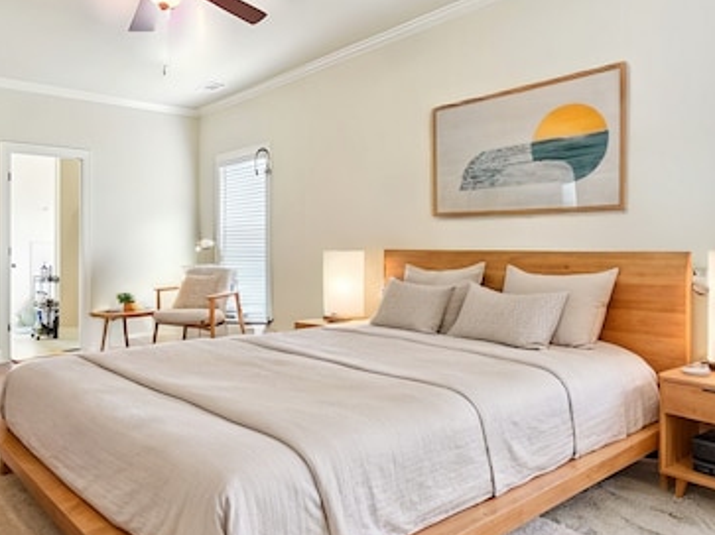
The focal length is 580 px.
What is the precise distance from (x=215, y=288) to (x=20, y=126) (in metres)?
2.53

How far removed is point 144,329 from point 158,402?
4.73 meters

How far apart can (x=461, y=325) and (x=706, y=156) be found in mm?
1486

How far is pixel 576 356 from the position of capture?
9.38 ft

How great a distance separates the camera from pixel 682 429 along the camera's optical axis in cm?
288

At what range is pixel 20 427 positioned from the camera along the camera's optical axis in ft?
8.15

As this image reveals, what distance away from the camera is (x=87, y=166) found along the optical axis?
19.5 ft

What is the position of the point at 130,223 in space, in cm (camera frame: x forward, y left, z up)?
(633, 257, 50)

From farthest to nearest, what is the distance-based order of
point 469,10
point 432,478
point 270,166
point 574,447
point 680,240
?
point 270,166
point 469,10
point 680,240
point 574,447
point 432,478

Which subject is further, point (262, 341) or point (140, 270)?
point (140, 270)

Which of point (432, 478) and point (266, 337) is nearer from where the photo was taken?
point (432, 478)

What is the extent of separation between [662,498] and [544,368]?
0.85 metres

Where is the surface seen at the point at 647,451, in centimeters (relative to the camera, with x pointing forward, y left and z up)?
(282, -132, -85)

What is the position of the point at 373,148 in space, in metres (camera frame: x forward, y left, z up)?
(4.75, -0.11, 0.98)

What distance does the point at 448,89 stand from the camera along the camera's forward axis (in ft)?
13.7

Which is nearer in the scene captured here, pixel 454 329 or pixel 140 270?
pixel 454 329

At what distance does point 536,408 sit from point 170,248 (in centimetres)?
527

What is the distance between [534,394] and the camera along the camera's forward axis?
237cm

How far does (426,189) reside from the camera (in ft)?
14.3

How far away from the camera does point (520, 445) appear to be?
224cm

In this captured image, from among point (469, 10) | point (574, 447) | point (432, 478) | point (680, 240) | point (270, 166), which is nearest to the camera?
point (432, 478)

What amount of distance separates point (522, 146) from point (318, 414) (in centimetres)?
254

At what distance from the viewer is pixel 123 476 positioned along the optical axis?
1756 millimetres
